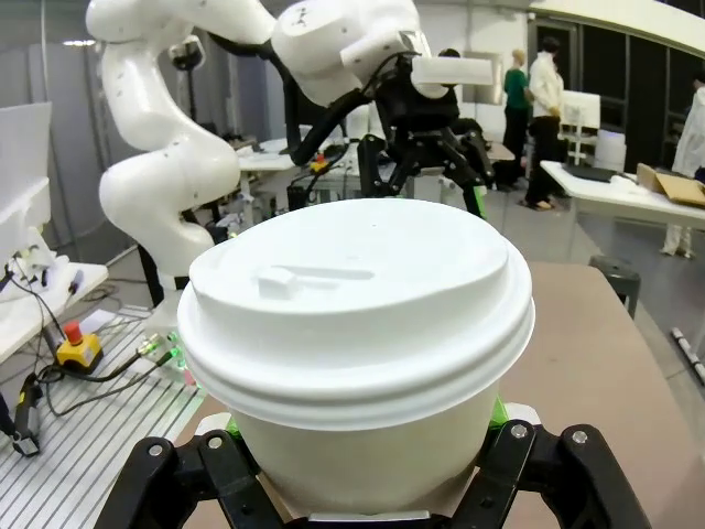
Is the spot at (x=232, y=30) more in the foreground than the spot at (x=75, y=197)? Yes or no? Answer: Yes
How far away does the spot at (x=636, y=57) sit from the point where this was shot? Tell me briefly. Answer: 4.46m from the camera.
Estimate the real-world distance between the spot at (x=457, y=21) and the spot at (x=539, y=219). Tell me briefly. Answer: About 3.52m.
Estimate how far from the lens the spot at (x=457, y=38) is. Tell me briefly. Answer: Looks like 5.08m.
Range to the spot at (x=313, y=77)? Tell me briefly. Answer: Somewhere near 0.46m.
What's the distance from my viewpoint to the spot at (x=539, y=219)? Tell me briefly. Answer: About 3.48m.
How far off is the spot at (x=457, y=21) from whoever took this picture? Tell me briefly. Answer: Approximately 4.95m.
